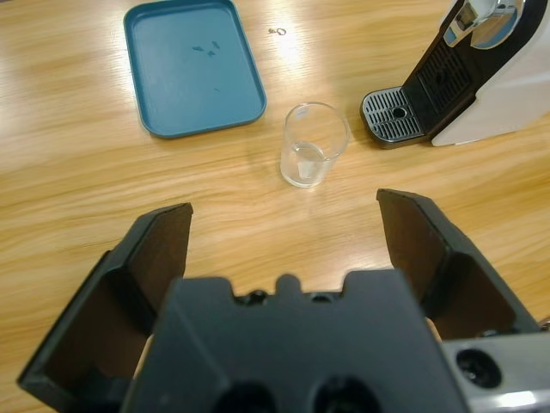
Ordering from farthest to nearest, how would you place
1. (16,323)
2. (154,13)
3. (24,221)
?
(154,13) → (24,221) → (16,323)

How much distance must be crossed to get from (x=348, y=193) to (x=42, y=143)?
407 millimetres

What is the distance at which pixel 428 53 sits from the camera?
31.1cm

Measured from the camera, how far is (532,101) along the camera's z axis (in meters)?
0.305

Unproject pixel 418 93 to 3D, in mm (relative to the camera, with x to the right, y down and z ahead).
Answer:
(187, -175, 345)

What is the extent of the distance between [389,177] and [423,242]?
302mm

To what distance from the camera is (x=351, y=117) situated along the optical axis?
380 millimetres

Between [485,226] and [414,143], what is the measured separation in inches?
6.04

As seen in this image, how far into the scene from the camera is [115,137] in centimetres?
33.6

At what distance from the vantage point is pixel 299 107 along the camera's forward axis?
11.06 inches

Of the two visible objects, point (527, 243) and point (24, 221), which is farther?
point (527, 243)

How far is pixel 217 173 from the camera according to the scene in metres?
0.337

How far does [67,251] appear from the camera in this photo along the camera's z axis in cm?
29.5

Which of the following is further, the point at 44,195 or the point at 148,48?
the point at 148,48

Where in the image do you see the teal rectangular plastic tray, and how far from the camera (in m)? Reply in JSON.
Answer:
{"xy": [193, 64], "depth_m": 0.374}

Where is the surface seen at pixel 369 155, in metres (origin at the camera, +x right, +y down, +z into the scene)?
(0.127, -0.097, 0.367)

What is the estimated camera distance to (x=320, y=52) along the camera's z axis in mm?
406

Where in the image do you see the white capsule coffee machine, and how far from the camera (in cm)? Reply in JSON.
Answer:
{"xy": [503, 77], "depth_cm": 24.4}

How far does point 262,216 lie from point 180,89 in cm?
21.7
